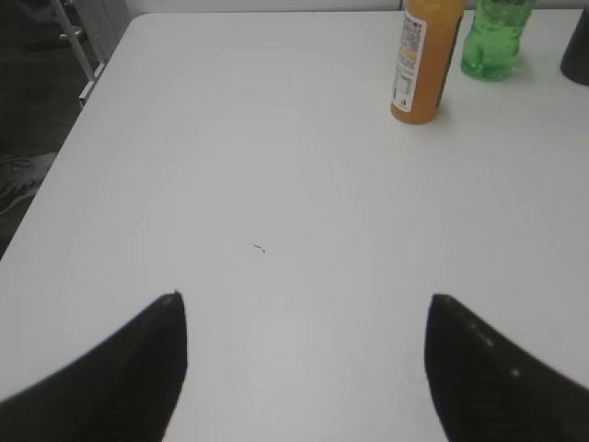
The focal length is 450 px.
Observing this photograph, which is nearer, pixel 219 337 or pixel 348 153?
pixel 219 337

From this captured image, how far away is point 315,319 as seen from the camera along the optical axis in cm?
31.7

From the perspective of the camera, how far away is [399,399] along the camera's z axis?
0.924 feet

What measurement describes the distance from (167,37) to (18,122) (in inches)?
50.40

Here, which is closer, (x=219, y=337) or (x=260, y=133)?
(x=219, y=337)

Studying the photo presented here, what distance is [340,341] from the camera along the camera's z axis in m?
0.306

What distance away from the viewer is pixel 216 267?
34.8cm

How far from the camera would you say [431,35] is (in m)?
0.375

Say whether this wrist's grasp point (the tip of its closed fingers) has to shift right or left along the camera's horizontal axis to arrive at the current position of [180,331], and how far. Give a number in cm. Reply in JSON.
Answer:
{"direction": "left", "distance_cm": 3.2}

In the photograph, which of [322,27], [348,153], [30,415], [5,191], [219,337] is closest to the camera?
[30,415]

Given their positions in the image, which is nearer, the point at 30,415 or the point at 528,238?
the point at 30,415

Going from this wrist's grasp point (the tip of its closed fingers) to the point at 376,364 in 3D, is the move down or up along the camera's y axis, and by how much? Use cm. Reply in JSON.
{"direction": "down", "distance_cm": 6.9}

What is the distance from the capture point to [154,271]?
348 millimetres

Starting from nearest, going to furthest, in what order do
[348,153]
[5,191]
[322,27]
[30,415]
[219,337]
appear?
[30,415] → [219,337] → [348,153] → [322,27] → [5,191]

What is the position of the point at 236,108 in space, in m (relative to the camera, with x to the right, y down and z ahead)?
(-0.065, -0.105, 0.476)

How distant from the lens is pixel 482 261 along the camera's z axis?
0.343 m

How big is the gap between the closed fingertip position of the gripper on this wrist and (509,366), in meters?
0.052

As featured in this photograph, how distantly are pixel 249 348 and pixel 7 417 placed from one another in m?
0.248

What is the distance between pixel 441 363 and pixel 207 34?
1.808 ft

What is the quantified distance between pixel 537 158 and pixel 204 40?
1.313ft

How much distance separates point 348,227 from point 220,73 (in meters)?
0.261

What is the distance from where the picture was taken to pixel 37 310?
1.079 feet

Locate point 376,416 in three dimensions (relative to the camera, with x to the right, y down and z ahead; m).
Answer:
(0.048, 0.126, 0.276)

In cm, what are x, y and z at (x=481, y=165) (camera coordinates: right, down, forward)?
(16.6, -3.9, 40.9)

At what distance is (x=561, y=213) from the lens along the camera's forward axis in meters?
0.372

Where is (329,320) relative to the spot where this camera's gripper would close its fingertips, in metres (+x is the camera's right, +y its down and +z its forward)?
(0.020, 0.046, 0.196)

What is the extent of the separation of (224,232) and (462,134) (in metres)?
0.246
